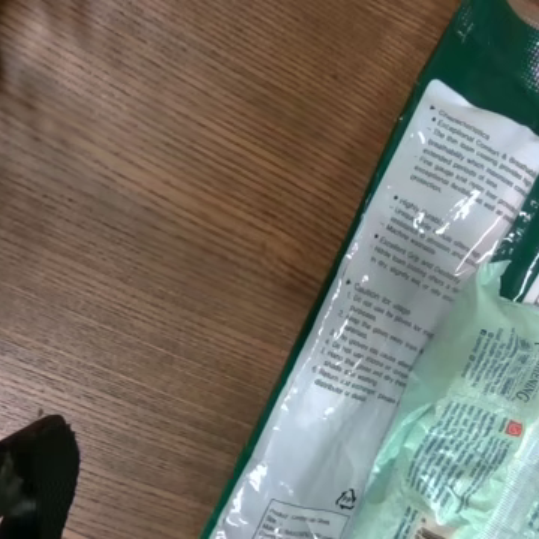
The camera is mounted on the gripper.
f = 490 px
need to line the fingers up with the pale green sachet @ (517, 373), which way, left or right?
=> right
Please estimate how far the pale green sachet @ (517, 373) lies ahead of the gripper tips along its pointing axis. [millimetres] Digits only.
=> 49
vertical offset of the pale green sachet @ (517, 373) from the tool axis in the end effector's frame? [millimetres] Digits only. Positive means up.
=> -22
